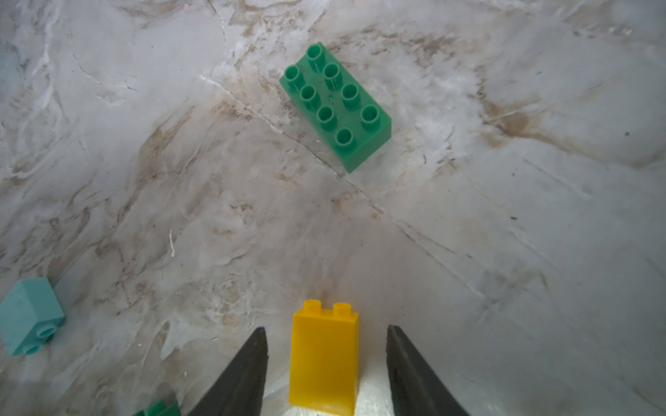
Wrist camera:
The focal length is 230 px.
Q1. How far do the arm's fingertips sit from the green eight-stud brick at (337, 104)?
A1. 10.6 centimetres

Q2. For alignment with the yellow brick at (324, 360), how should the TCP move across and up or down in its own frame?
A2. left by 0.2 centimetres, down by 2.2 centimetres

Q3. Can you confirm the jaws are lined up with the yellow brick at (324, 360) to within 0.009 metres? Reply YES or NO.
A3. NO

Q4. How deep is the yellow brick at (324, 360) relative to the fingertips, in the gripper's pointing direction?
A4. 0.6 centimetres

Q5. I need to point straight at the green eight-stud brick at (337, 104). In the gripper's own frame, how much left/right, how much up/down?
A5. right by 0.4 centimetres, up by 7.8 centimetres

